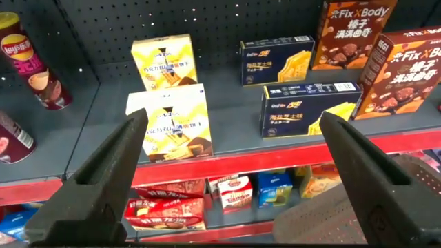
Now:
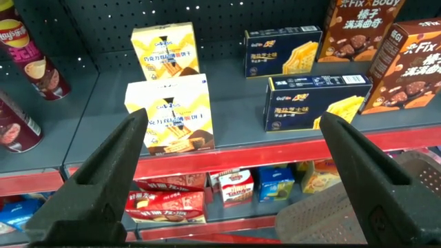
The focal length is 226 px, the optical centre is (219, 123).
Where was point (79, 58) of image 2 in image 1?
[80, 69]
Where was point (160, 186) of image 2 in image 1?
[159, 193]
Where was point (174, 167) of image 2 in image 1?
[174, 174]
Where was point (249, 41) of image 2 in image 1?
[244, 51]
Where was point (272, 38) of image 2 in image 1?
[267, 48]
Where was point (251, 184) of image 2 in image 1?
[250, 190]
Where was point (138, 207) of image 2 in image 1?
[138, 215]
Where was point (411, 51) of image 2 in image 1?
[397, 59]
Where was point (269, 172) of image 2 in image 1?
[267, 178]
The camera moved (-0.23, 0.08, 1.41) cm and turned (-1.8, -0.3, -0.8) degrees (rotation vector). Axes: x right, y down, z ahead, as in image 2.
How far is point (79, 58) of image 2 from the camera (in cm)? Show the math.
Match in image 1: (80, 69)
Lens distortion: small
With the camera's turn undone = (80, 69) rotated by (1.8, 0.3, 0.8) degrees = (81, 60)
Parallax in x = 81 − 79 = 2 px, too small to triangulate
Estimated depth ≈ 55.0 cm
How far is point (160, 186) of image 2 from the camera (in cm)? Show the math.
Match in image 1: (159, 193)
Lens distortion: small
With the camera's turn undone = (159, 193) rotated by (1.8, 0.3, 0.8) degrees = (160, 184)
Parallax in y = 184 − 186 = -2 px, too small to triangulate
Estimated depth ≈ 70.0 cm
